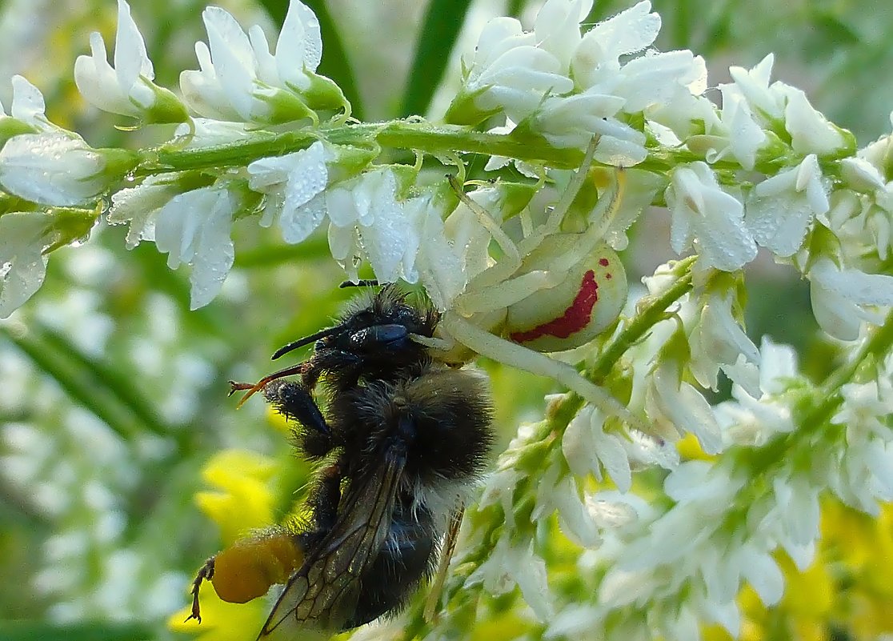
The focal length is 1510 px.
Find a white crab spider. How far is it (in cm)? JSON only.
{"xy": [541, 294], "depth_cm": 6.0}
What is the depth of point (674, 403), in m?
0.063
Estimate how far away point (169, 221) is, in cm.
5.4
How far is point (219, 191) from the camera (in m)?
0.054
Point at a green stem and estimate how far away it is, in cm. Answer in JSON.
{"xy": [406, 142], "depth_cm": 5.5}
